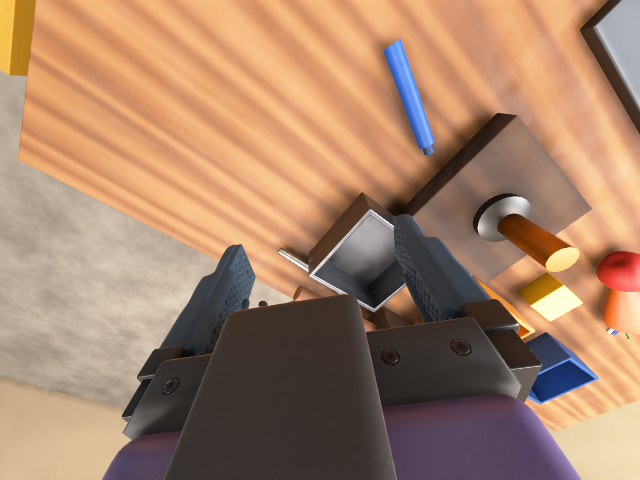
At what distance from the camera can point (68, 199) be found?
114.1 centimetres

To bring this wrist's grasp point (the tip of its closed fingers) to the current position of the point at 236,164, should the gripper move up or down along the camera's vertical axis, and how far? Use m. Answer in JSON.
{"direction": "up", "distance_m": 0.089}

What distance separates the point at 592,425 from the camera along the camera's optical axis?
209.6cm

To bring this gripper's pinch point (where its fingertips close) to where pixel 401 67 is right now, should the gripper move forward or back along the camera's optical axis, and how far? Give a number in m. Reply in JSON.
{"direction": "forward", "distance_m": 0.057}

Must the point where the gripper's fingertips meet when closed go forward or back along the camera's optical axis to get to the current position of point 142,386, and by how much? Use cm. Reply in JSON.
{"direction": "back", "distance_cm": 7.7}

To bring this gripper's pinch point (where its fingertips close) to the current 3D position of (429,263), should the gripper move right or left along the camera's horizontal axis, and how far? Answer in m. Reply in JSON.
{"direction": "right", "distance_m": 0.047}

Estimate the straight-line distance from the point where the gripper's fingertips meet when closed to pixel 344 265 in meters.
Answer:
0.190

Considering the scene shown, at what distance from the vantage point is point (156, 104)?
239 millimetres

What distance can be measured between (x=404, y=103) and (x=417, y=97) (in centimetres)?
1.2

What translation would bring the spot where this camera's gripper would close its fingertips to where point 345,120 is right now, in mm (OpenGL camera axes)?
(26, 128, -92)

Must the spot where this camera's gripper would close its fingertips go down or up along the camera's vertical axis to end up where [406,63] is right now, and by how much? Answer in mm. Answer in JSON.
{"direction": "up", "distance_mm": 160}

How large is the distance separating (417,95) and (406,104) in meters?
0.011

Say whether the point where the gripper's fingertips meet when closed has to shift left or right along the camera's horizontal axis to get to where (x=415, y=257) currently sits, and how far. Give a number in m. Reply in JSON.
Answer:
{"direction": "right", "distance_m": 0.044}

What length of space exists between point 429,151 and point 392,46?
0.101 metres

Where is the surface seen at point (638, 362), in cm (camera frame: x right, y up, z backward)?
(64.2, -24.7, -49.2)

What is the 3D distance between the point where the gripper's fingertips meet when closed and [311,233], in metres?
0.162

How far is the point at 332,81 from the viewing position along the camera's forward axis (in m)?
0.232

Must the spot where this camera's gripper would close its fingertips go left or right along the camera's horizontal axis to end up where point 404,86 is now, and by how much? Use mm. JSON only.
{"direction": "right", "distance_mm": 77}

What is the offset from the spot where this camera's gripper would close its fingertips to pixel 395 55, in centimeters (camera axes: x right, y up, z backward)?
(6.5, 16.5, -5.2)

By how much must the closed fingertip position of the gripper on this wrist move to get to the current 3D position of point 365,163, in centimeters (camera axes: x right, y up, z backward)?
(5.1, 9.1, -11.5)
